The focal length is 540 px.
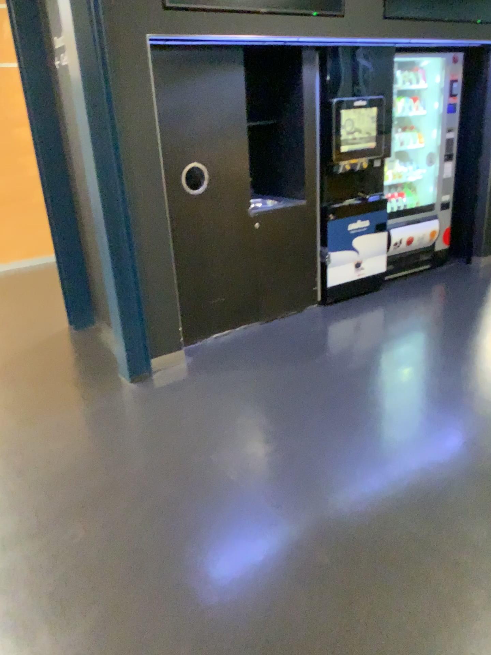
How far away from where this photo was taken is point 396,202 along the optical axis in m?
4.76

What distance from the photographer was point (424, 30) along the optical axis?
3.77 m

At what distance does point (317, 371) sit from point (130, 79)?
6.30 ft

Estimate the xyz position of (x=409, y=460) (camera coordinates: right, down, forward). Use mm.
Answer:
(727, 619, 2379)

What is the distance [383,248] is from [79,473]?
318 centimetres

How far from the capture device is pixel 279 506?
7.06 feet

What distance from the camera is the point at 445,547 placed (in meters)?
1.89

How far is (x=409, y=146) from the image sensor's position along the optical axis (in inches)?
189

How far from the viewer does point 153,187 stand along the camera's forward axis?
3.09 meters

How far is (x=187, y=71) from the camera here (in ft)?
10.4

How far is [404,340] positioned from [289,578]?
2.13 metres

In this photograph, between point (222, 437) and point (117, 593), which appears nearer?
point (117, 593)

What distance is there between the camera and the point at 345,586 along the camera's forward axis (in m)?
1.77

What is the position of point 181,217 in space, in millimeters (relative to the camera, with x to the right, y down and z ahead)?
(-401, -657, 3443)

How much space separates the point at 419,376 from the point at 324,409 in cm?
66

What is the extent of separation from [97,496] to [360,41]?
3.14 metres

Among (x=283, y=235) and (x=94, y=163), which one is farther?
(x=283, y=235)

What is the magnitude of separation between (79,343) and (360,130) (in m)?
2.58

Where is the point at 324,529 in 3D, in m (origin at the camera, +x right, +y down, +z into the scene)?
(0.30, 0.78, 2.02)

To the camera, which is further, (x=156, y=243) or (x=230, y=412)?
(x=156, y=243)

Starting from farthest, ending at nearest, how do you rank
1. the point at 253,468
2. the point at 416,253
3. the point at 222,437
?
the point at 416,253 → the point at 222,437 → the point at 253,468

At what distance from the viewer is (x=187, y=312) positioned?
3.66 m

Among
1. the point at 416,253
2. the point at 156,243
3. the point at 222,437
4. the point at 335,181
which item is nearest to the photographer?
the point at 222,437
